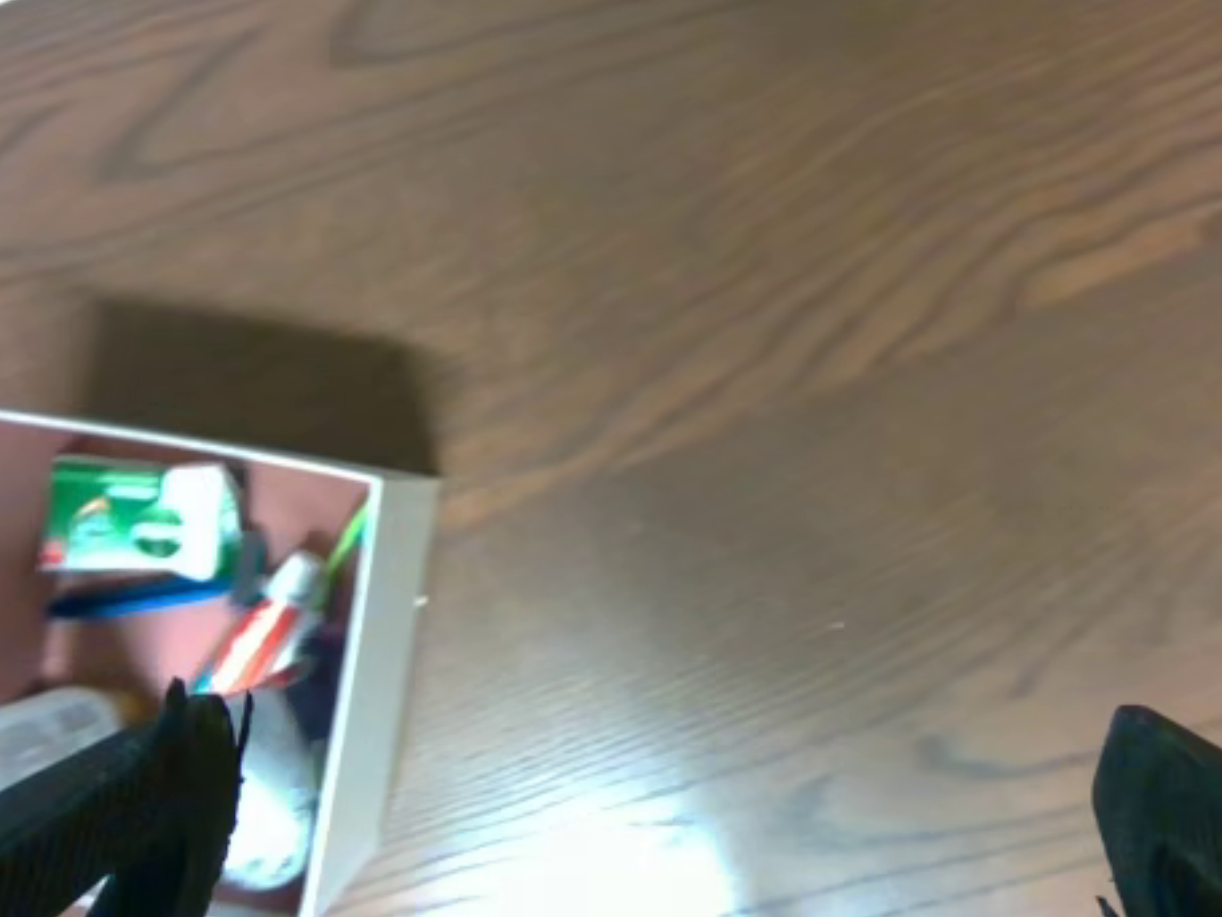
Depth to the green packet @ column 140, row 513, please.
about 0.421 m
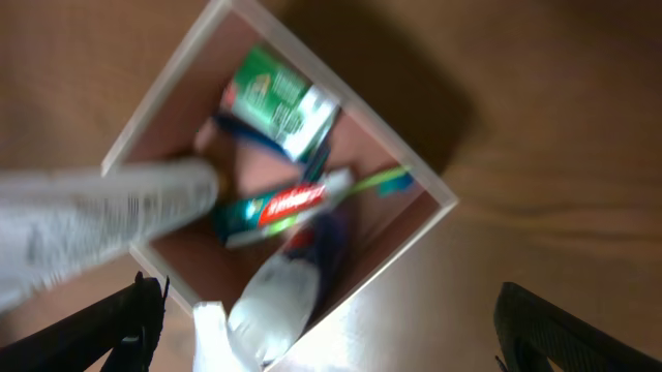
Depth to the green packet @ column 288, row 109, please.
about 0.272 m
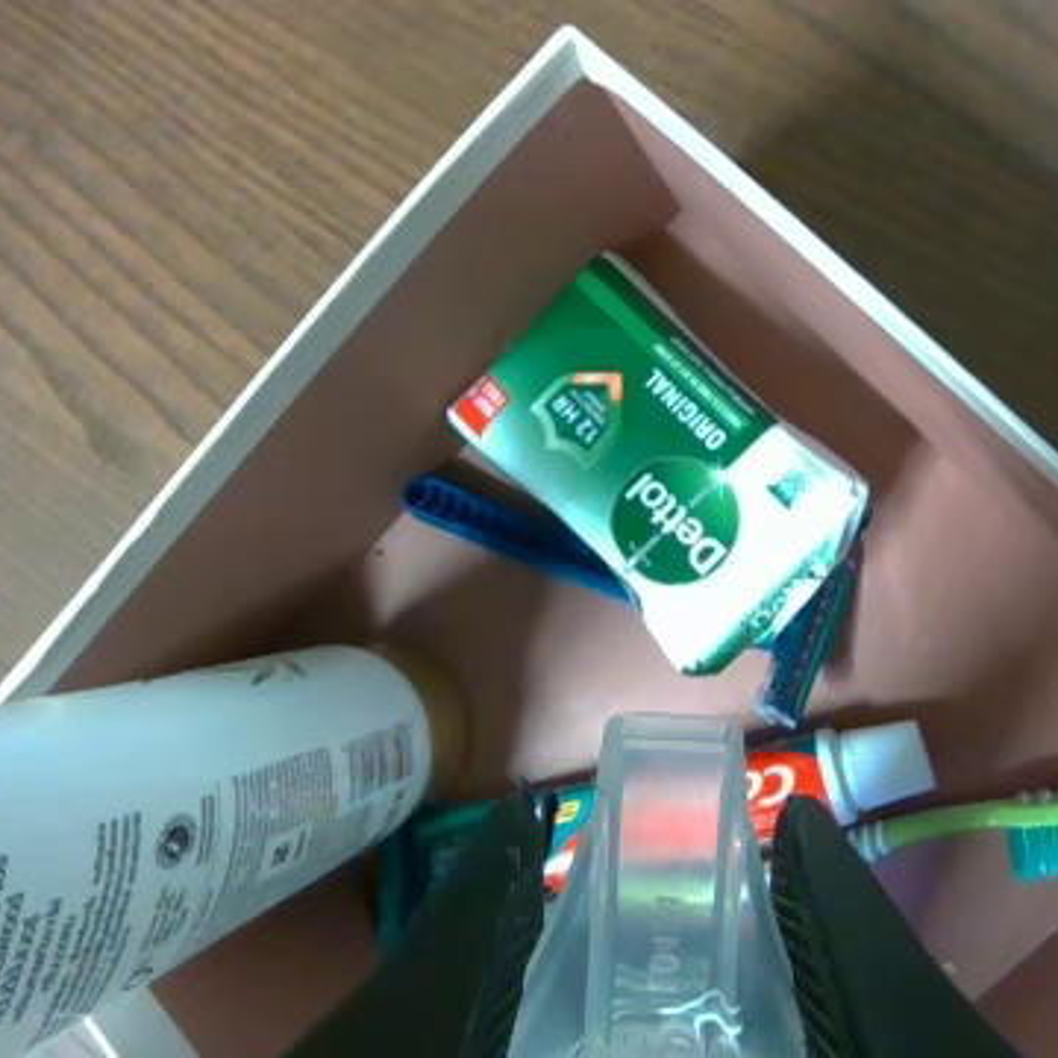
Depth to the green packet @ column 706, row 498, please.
about 0.202 m
